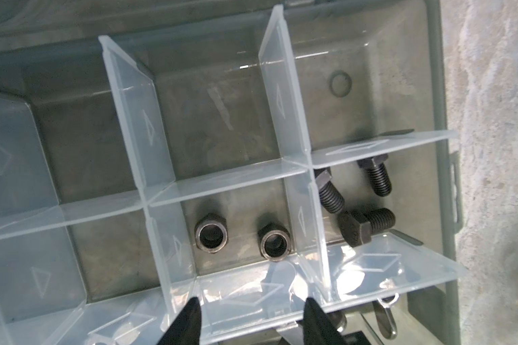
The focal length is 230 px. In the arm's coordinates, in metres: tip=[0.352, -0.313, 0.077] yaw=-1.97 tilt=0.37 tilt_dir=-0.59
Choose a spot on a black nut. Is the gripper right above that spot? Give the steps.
Black nut: pixel (212, 225)
Where the gripper would land: (242, 245)
Gap right in the image ≈ -0.020 m
Gap up in the image ≈ 0.017 m
Image right, in the arm's axes = (cos(yaw), sin(yaw)) = (cos(-1.97), sin(-1.97)) = (-0.389, -0.921)
Image up, in the arm's axes = (-sin(yaw), cos(yaw)) = (0.921, -0.389)
Move = gap right × image right + gap up × image up = -0.020 × (-0.389, -0.921) + 0.017 × (0.921, -0.389) = (0.023, 0.012) m
Target = tip + move = (0.352, -0.313) + (0.023, 0.012) = (0.375, -0.301) m
Distance to move = √(0.023² + 0.012²) = 0.026 m
Lined up (within 0.02 m)? 0.026 ≥ 0.02, so no
